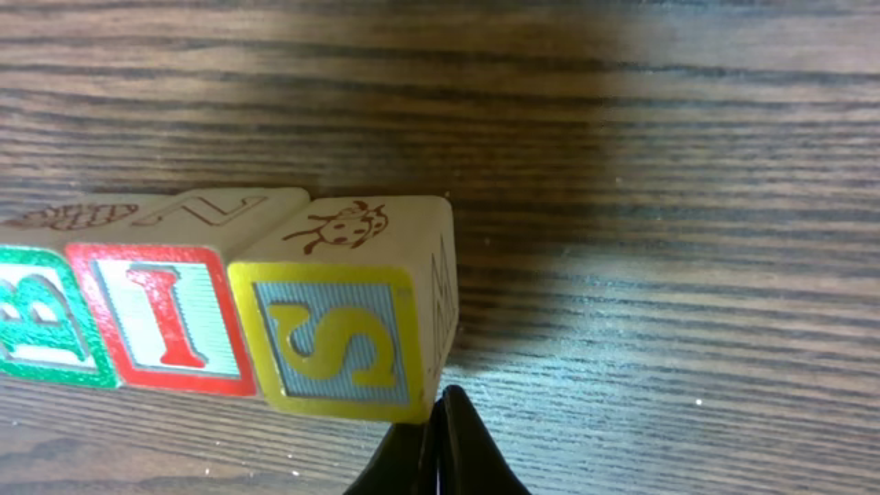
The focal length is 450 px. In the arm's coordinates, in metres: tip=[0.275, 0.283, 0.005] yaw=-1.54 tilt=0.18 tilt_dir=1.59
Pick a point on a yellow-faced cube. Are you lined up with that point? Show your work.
Yellow-faced cube: at (347, 281)
Going straight down, the gripper lands at: (444, 371)
Gap right in the image ≈ -0.010 m
Gap up in the image ≈ 0.039 m
Image right, in the arm's axes = (cos(yaw), sin(yaw)) = (cos(-1.54), sin(-1.54)) = (0.031, -1.000)
Image up, in the arm's axes = (-sin(yaw), cos(yaw)) = (1.000, 0.031)
Move = gap right × image right + gap up × image up = -0.010 × (0.031, -1.000) + 0.039 × (1.000, 0.031) = (0.039, 0.011) m
New position = tip + move = (0.275, 0.283) + (0.039, 0.011) = (0.314, 0.294) m
Length of the move = √(0.039² + 0.011²) = 0.041 m
Lined up (within 0.02 m)? 0.041 ≥ 0.02, so no
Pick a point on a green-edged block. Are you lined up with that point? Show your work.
Green-edged block: at (52, 351)
Going straight down, the gripper lands at: (444, 371)
Gap right in the image ≈ -0.069 m
Gap up in the image ≈ 0.019 m
Image right, in the arm's axes = (cos(yaw), sin(yaw)) = (cos(-1.54), sin(-1.54)) = (0.031, -1.000)
Image up, in the arm's axes = (-sin(yaw), cos(yaw)) = (1.000, 0.031)
Move = gap right × image right + gap up × image up = -0.069 × (0.031, -1.000) + 0.019 × (1.000, 0.031) = (0.017, 0.070) m
New position = tip + move = (0.275, 0.283) + (0.017, 0.070) = (0.292, 0.353) m
Length of the move = √(0.017² + 0.070²) = 0.072 m
Lined up (within 0.02 m)? 0.072 ≥ 0.02, so no
